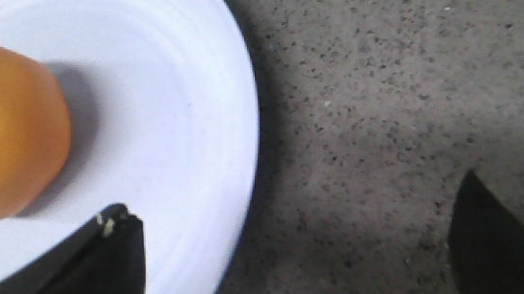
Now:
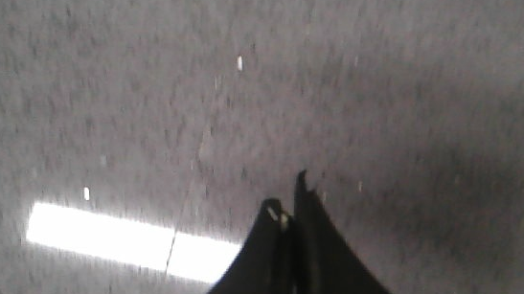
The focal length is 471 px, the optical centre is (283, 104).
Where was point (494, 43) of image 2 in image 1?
out of view
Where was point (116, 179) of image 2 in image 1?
hidden
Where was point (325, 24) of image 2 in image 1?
out of view
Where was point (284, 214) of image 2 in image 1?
on the gripper
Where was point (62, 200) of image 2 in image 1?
hidden
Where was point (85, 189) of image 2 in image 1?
hidden
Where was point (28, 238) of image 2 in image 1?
out of view
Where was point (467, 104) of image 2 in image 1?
out of view
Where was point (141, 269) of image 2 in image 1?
out of view
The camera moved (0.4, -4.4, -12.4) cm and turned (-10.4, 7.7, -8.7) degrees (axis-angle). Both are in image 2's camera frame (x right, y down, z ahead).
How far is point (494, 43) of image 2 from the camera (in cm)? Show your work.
Same point in image 1: out of view, so can't triangulate
Depth ≈ 33.5 cm
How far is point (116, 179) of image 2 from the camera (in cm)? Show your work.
Same point in image 1: hidden, so can't triangulate
Depth ≈ 32.0 cm
